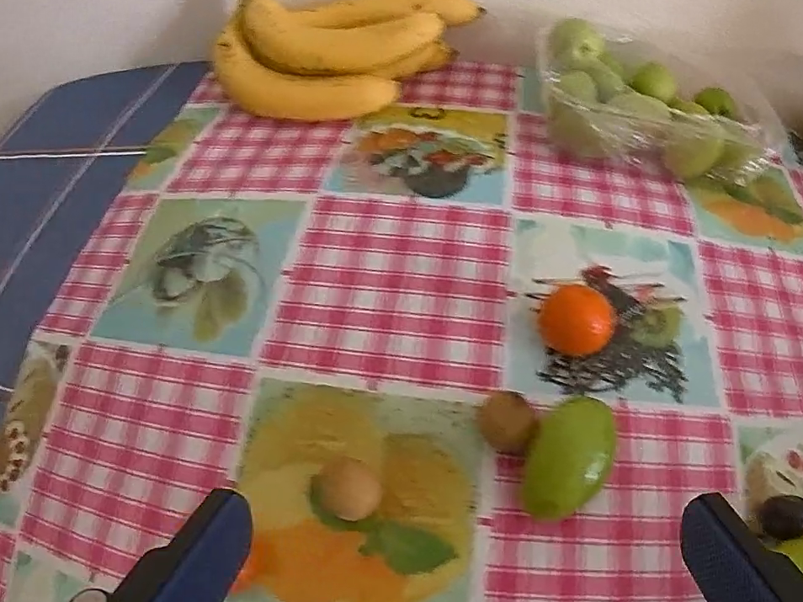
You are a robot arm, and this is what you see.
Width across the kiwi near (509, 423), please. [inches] 1.0in.
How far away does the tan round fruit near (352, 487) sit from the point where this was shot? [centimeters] 20.1cm.
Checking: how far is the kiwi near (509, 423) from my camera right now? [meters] 0.219m.
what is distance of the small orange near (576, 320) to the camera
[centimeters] 24.2cm.
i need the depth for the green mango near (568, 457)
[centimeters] 20.0cm.
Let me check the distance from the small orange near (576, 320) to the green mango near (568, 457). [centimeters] 7.1cm.
